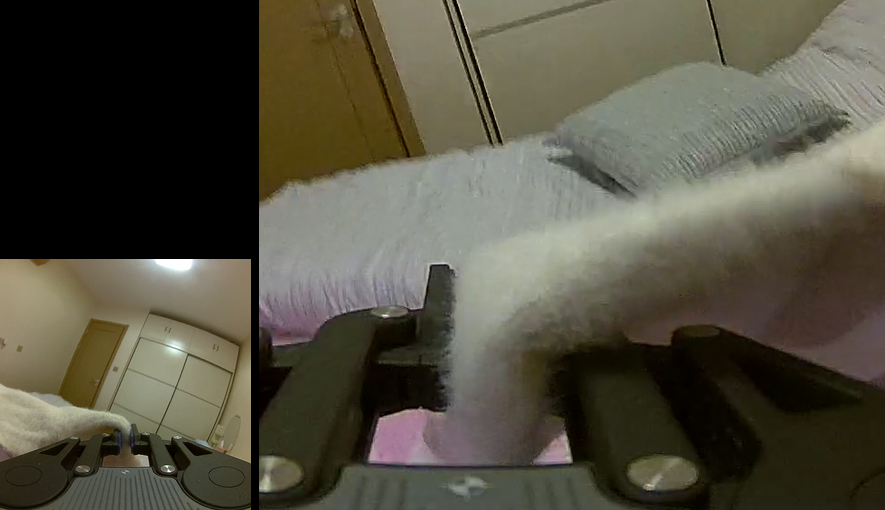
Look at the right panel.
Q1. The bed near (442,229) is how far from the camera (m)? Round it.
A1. Roughly 1.2 m.

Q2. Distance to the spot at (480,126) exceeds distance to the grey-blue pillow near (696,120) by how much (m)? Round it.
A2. Roughly 1.2 m.

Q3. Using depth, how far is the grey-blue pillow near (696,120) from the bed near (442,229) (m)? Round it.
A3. 0.5 m

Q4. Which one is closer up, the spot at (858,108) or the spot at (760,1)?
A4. Closer: the spot at (858,108)

